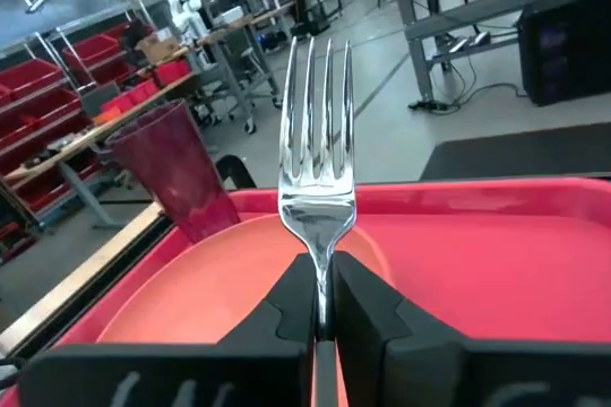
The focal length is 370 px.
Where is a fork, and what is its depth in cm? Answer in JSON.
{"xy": [316, 197], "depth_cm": 10.8}
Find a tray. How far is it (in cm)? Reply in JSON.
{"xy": [532, 278], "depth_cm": 22.3}
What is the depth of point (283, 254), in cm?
33.7
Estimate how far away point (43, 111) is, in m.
3.50
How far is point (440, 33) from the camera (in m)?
2.44
